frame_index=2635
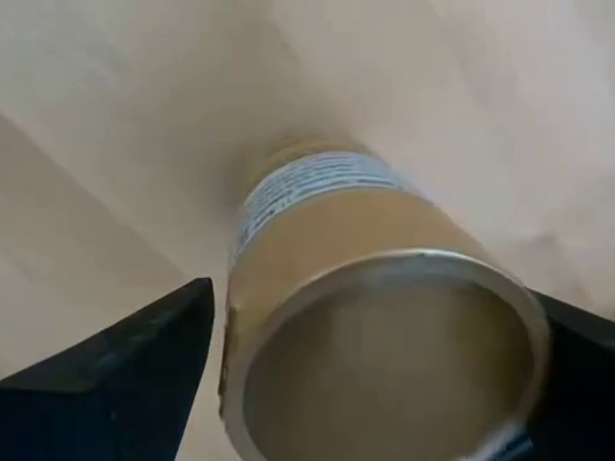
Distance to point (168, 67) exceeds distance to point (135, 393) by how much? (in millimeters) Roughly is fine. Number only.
80
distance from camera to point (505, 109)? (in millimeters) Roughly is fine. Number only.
172
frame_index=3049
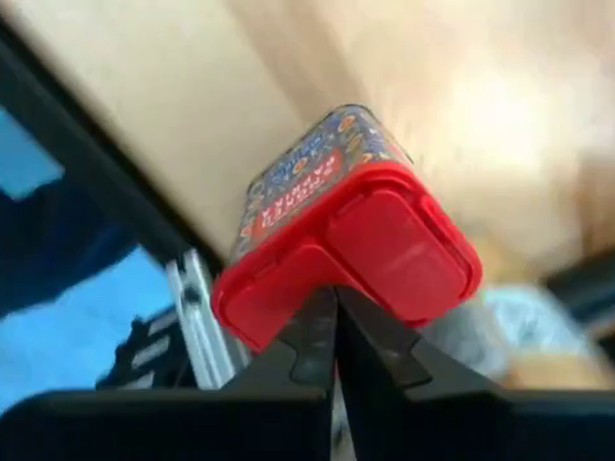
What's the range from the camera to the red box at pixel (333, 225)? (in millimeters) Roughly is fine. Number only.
95
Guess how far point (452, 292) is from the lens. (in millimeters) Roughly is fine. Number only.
102
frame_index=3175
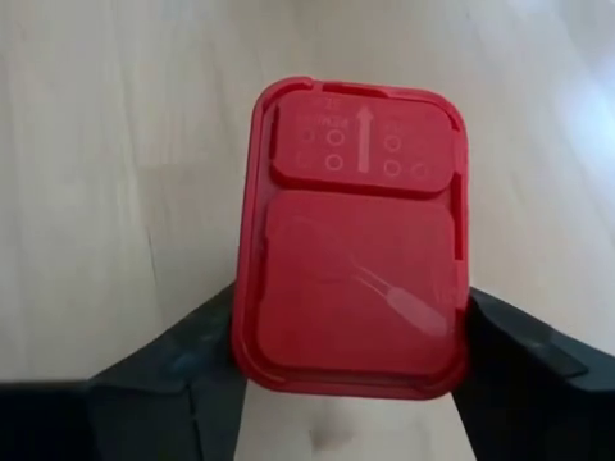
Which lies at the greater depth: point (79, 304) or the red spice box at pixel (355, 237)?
point (79, 304)
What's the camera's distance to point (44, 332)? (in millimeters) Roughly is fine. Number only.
154
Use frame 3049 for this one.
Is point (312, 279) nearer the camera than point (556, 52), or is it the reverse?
point (312, 279)
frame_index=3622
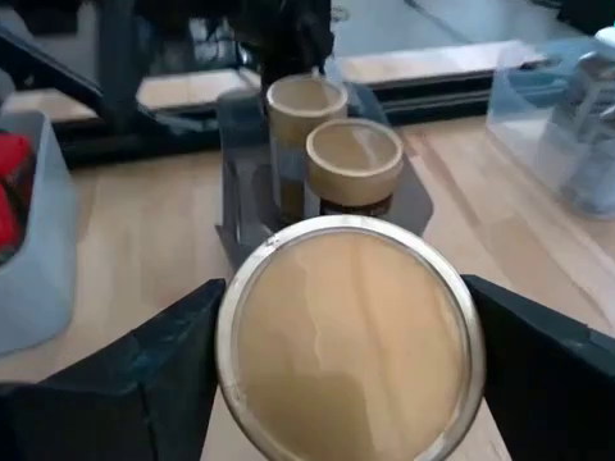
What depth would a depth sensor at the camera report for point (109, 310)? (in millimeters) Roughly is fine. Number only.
308
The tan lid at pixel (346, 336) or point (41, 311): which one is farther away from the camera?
point (41, 311)
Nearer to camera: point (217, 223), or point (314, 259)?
point (314, 259)
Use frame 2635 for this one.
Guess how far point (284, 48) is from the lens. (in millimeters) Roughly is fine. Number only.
151
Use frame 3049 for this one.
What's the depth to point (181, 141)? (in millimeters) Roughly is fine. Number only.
175
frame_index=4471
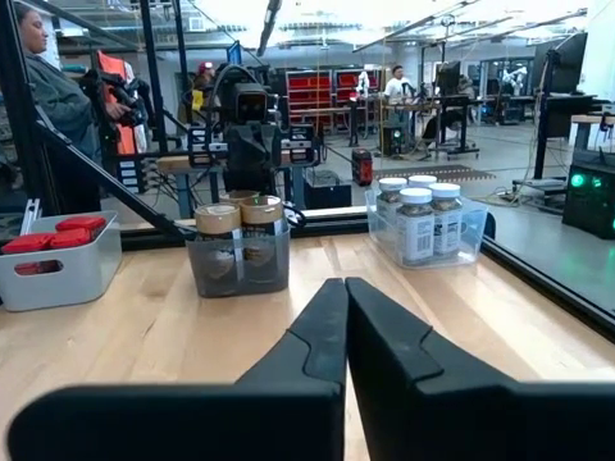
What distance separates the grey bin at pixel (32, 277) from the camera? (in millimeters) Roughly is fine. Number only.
527
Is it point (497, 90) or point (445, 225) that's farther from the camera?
point (497, 90)
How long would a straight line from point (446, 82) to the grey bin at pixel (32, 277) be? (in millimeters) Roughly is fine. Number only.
5049
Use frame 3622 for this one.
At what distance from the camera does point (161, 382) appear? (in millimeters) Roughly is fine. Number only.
66
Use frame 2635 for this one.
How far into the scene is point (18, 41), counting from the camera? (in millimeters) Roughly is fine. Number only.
138
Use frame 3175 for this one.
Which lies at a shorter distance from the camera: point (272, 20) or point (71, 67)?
point (71, 67)
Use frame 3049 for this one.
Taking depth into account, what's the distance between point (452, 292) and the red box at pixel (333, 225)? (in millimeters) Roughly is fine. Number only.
35
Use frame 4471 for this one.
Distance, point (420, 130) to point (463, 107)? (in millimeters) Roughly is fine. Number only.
524
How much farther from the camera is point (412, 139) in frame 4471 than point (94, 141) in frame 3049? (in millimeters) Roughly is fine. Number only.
4878
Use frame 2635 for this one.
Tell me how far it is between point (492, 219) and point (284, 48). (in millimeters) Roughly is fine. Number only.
118
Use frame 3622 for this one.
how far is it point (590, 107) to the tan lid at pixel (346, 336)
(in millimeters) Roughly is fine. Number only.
370
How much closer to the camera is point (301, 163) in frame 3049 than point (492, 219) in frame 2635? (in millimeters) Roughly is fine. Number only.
50
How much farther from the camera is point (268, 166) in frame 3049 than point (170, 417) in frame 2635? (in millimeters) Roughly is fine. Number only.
97
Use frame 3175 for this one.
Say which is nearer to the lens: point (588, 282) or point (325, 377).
point (325, 377)
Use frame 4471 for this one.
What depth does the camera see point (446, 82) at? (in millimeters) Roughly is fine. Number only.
4837
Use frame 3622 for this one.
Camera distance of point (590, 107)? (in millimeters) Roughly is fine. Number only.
351
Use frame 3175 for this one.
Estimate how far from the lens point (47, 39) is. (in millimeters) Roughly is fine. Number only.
195
